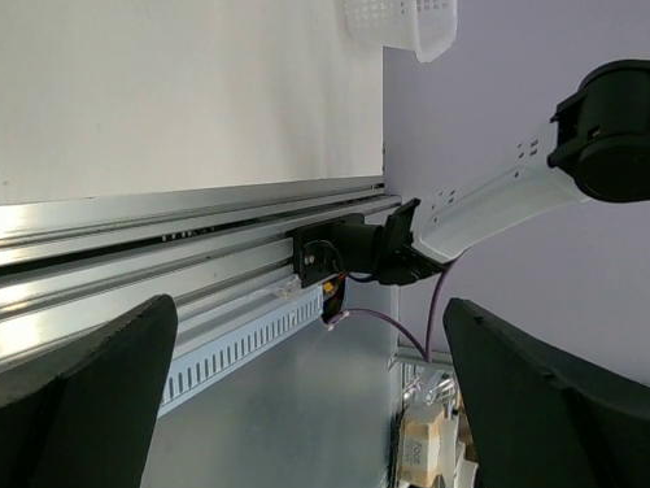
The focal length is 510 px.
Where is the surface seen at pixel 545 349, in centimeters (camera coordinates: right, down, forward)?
(4.3, 2.0, 9.8)

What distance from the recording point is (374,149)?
78.5 cm

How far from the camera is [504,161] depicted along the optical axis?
45.1 centimetres

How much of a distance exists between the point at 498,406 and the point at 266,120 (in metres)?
0.430

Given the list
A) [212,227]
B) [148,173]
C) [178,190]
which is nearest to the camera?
[148,173]

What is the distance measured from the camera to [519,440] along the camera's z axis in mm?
98

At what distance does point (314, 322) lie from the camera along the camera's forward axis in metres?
0.626

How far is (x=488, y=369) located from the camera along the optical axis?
0.377 ft

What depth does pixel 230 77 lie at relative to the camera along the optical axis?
17.29 inches

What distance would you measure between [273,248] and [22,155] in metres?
0.278

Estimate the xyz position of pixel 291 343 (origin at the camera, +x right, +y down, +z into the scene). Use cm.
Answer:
(-3.8, 11.2, 57.4)

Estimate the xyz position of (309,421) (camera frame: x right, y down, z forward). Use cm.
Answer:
(-2.0, 22.0, 63.3)

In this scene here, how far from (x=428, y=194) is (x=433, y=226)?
389mm

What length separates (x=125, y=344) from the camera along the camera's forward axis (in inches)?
4.20

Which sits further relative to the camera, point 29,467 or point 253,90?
point 253,90

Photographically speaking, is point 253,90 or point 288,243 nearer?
point 253,90

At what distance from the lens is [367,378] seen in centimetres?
81.6

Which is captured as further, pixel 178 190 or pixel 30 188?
pixel 178 190

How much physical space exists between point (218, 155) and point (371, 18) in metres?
0.335

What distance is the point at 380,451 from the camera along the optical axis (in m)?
0.910

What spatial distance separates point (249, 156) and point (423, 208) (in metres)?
0.199

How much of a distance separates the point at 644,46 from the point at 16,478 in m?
0.887

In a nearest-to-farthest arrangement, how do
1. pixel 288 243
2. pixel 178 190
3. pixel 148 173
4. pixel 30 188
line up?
pixel 30 188 < pixel 148 173 < pixel 178 190 < pixel 288 243
